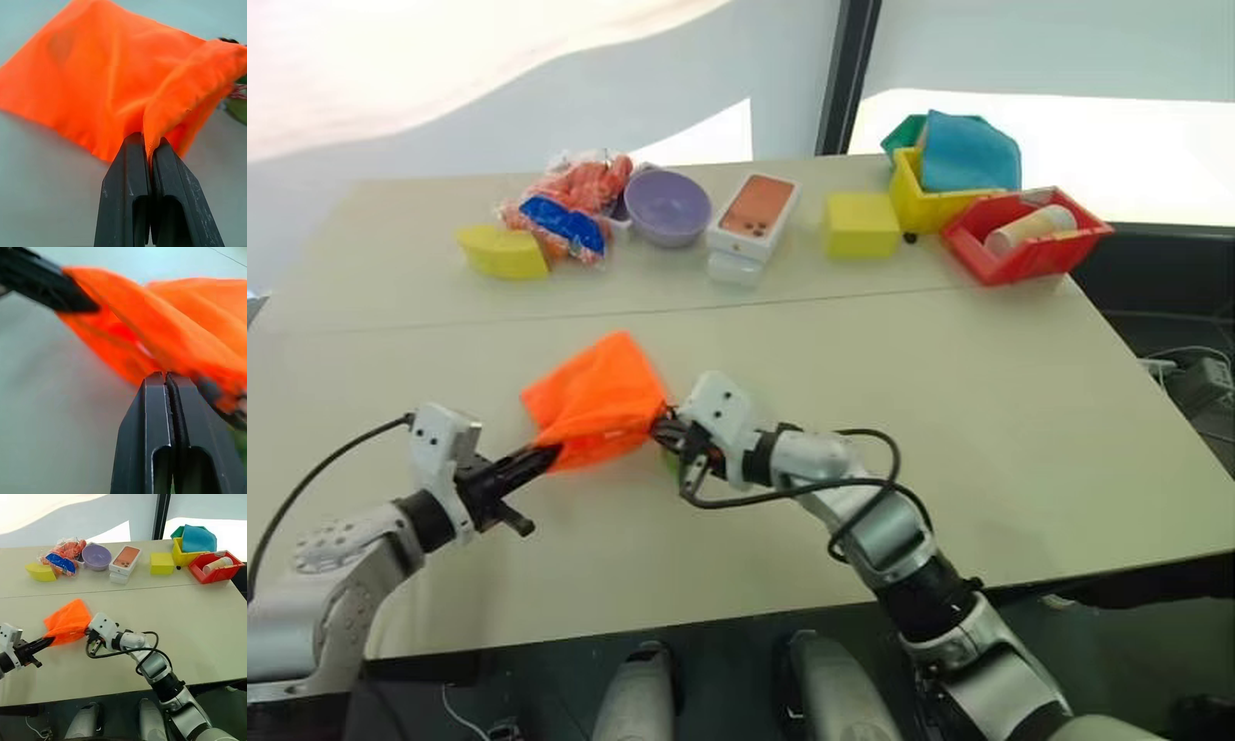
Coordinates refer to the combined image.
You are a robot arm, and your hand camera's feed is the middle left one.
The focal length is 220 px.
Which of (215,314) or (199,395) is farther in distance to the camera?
(215,314)

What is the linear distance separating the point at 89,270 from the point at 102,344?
4.9cm

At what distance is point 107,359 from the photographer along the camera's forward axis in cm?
16.0

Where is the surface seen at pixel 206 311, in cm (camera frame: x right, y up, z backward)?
(6.3, 4.5, -16.4)

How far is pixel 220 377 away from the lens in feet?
0.352

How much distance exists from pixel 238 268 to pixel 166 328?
9.70 inches

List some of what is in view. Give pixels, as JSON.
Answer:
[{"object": "pouch fabric", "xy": [212, 328]}]

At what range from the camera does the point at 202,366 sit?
106 mm

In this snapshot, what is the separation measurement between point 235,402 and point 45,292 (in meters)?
0.146

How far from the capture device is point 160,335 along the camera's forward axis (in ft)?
0.387

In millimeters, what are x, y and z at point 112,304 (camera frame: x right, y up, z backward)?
(-7, 40, -136)

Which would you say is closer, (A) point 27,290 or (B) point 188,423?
(B) point 188,423

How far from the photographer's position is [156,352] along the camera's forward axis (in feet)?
0.389

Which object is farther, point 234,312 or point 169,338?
point 234,312

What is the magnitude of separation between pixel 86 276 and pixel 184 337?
7.8cm

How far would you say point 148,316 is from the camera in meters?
0.124

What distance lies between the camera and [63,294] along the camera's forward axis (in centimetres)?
15.9

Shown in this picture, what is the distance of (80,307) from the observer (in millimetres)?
156
